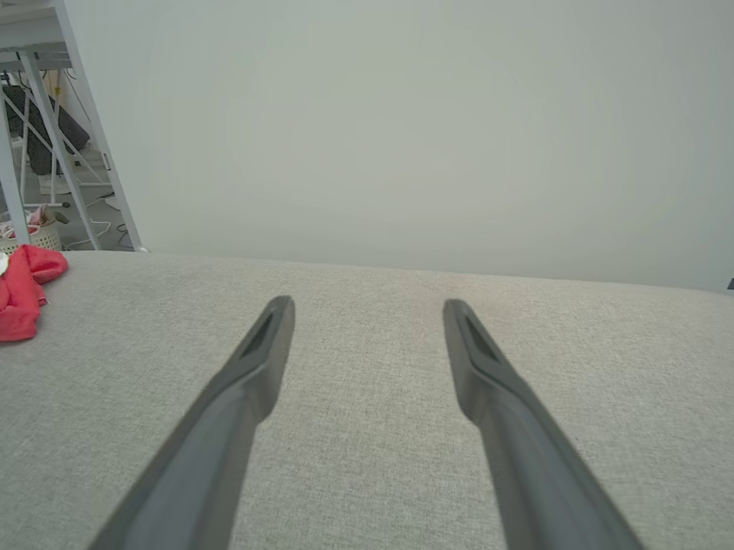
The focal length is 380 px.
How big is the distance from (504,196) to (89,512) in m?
0.60

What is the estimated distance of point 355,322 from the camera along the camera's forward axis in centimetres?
35.8

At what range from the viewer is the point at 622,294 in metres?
0.42

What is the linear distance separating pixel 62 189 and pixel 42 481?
245.3cm

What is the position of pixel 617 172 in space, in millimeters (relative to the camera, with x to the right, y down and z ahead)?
(359, -148, 544)

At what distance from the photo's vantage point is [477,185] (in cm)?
60.0

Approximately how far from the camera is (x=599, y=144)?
20.95 inches

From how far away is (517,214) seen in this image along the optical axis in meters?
0.61

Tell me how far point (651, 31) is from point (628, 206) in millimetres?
229

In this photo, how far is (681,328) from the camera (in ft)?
1.16

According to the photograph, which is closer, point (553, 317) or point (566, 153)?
point (553, 317)

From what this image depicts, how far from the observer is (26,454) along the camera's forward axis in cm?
23.6

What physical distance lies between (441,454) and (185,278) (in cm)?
35.8

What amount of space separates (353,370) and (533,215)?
0.44m

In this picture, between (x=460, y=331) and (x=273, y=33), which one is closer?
(x=460, y=331)

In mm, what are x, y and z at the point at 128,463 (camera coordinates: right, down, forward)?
(-152, 121, 231)

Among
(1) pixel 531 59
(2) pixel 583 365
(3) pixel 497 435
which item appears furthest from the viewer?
(1) pixel 531 59

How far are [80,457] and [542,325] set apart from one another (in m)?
0.38

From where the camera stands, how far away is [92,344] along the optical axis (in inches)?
13.14

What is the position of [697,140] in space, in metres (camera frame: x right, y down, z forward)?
(0.443, -0.180, 0.501)

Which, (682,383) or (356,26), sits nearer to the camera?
(682,383)

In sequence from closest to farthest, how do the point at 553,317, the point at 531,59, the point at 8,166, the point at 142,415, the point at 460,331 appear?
1. the point at 460,331
2. the point at 142,415
3. the point at 553,317
4. the point at 531,59
5. the point at 8,166

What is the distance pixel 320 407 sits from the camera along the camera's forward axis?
10.48 inches
